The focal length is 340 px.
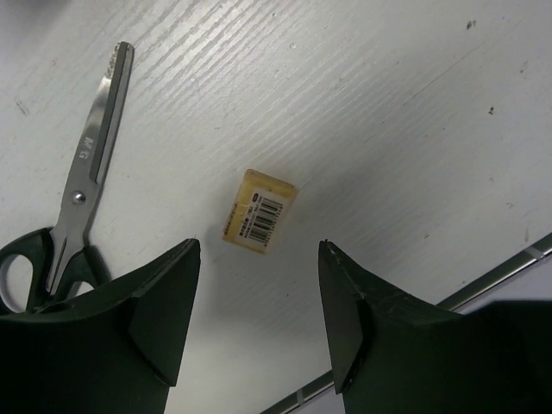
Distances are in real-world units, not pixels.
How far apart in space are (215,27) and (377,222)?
10.9 cm

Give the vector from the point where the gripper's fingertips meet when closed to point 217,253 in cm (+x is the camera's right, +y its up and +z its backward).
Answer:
(-2.0, -0.4, -1.8)

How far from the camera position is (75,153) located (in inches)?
5.87

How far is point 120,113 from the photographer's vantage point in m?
0.145

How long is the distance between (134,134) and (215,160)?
0.037m

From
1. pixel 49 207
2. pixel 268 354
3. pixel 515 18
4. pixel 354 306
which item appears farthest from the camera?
pixel 268 354

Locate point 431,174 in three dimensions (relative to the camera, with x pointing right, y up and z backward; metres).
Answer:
(0.072, 0.016, -0.149)

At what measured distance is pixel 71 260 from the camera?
16.6 cm

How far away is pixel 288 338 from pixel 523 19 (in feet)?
0.577

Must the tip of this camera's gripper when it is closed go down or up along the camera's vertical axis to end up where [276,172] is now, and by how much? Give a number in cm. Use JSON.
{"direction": "up", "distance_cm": 3.3}

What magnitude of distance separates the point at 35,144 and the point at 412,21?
168 mm

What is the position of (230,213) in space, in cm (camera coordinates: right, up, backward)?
(-1.7, -0.1, -14.7)

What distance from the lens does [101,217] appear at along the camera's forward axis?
0.164 metres

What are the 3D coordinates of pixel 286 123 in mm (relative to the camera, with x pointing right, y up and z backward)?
(7, 37, -144)

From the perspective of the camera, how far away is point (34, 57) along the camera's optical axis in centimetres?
13.9

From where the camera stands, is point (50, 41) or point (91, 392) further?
point (50, 41)

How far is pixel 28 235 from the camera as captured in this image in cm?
16.4

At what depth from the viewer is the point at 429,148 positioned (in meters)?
0.145

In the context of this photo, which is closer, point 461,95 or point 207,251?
point 461,95

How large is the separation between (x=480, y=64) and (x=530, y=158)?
0.155 feet

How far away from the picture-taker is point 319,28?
13.1 centimetres

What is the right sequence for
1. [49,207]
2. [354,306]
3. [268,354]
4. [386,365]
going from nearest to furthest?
[386,365] < [354,306] < [49,207] < [268,354]

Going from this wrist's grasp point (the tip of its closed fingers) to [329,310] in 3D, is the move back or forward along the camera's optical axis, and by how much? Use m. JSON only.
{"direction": "back", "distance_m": 0.031}

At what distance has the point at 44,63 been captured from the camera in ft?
0.458

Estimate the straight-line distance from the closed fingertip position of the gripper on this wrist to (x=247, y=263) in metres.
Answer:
0.023

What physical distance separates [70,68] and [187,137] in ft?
0.182

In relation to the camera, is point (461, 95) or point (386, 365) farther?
point (461, 95)
